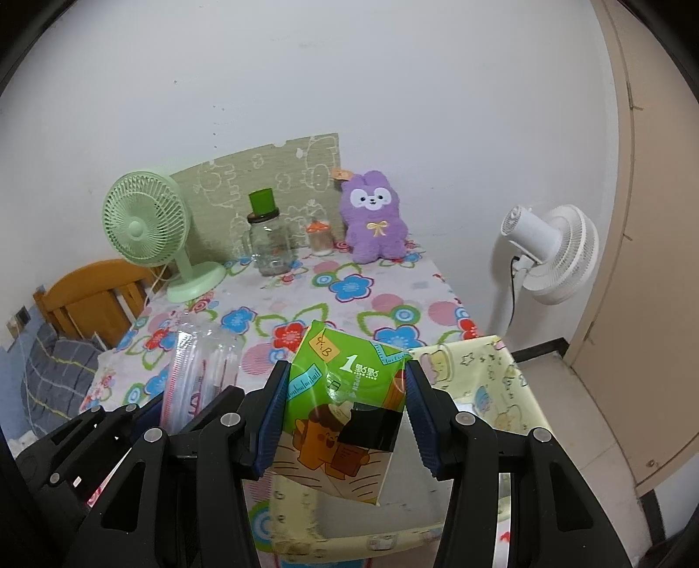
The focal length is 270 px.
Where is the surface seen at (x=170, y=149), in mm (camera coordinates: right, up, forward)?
(-462, 391, 508)

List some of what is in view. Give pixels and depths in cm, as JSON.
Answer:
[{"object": "floral tablecloth", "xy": [393, 305], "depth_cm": 44.1}, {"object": "pale yellow fabric box", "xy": [516, 393], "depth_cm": 17.7}, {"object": "white fan", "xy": [546, 253], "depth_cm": 54.1}]

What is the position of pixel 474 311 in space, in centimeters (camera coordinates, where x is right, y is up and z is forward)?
(44.8, -4.3, 87.7)

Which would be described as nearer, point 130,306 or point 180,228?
point 180,228

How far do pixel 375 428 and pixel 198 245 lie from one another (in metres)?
0.74

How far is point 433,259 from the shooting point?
0.75m

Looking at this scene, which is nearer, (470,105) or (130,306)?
(470,105)

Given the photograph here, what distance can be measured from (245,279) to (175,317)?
18.6 cm

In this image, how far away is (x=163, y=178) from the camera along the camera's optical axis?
381 mm

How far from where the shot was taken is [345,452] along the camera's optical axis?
0.10 m

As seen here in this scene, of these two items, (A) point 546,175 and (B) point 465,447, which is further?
(A) point 546,175

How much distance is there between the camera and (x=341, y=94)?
0.49 metres

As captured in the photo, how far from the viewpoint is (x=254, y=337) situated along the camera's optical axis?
415 mm

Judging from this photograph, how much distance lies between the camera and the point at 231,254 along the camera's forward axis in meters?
0.70

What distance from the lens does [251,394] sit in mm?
91

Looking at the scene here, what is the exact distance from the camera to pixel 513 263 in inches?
23.85

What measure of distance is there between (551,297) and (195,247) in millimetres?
974

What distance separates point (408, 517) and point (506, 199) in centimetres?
80.0
